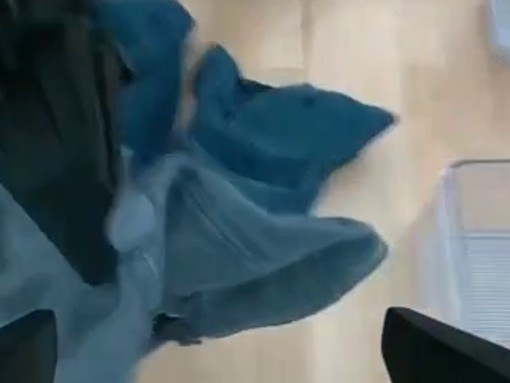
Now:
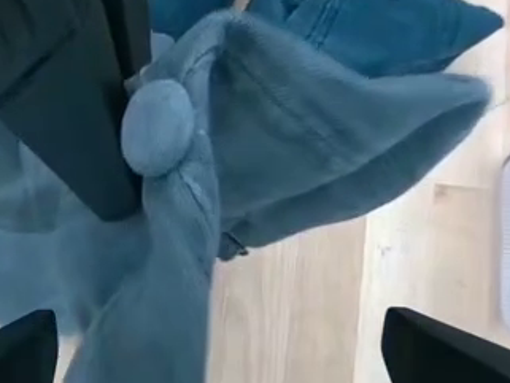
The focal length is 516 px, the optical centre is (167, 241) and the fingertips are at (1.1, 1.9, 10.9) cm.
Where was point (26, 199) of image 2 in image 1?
[15, 293]
